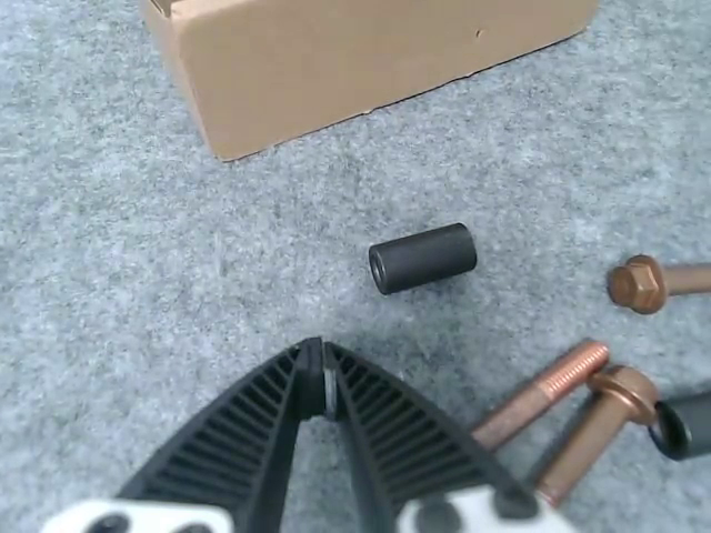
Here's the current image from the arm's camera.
**Question:** Roughly how far is the spot at (369, 389) from the spot at (262, 168) in the actual scene? A rough figure will do.
**Answer:** 126 mm

**Question:** Please report the distance between the lens and the loose sleeve at (421, 257). A rough figure will do.
**Answer:** 169 mm

**Question:** Straight-line distance, the loose sleeve at (421, 257) to the box at (366, 54)? A rough figure will do.
**Answer:** 80 mm

**Question:** distance camera the box at (366, 54)
A rough figure will do.
**Answer:** 188 mm

**Question:** How far away from the viewer does the spot at (706, 335) sit? A rough figure will do.
**Answer:** 178 mm

**Question:** Who's closer to the camera, the spot at (119, 88) or the spot at (678, 429)?
**Answer:** The spot at (678, 429)

**Question:** I want to know how far the spot at (626, 402) is from the camera. A rough figure will do.
**Answer:** 153 mm

